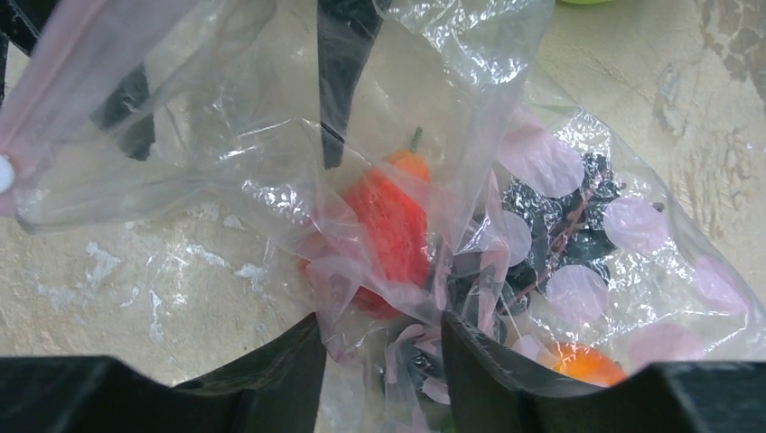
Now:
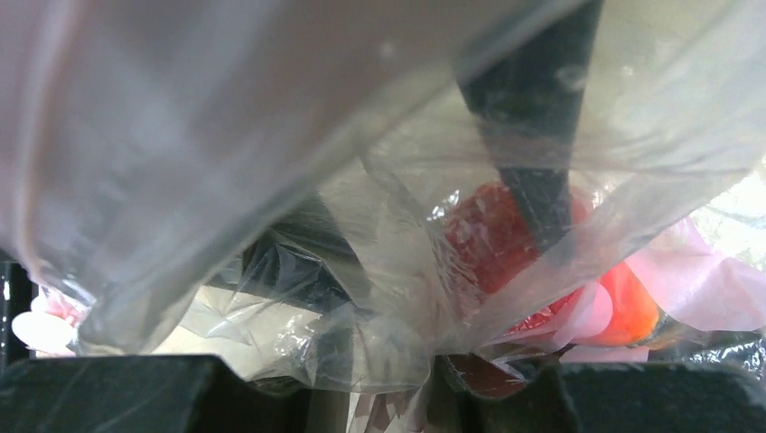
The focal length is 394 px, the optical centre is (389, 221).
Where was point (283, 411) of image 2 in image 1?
on the gripper
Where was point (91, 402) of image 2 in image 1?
on the gripper
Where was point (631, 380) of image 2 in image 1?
on the gripper
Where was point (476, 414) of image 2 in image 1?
on the gripper
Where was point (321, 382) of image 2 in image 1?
on the gripper
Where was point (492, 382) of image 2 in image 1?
on the gripper
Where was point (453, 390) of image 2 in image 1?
on the gripper
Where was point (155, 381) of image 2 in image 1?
on the gripper
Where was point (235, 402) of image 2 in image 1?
on the gripper
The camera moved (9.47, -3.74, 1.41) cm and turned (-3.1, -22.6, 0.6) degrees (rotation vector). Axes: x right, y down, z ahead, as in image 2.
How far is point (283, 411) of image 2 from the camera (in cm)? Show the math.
In image 1: it moves with the camera, so can't triangulate
Depth by eye ~ 5.0 cm
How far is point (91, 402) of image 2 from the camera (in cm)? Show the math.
In image 1: it moves with the camera, so can't triangulate
Depth by eye ~ 3.1 cm
